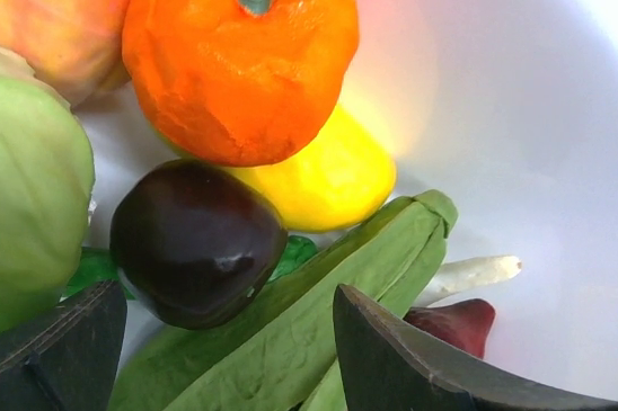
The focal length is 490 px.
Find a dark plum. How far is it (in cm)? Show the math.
Location: (197, 231)
Endpoints: (133, 186), (254, 297)
Apparent size = √((254 - 133)² + (297 - 186)²) = 164 px
True size ≈ 5.7 cm
Depth = focal length · true size / apparent size = 490 · 5.7 / 164 = 17.0 cm
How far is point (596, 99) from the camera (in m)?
0.176
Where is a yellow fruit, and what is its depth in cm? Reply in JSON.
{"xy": [326, 187], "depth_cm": 20.4}
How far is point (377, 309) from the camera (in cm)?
11.8
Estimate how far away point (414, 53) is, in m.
0.201
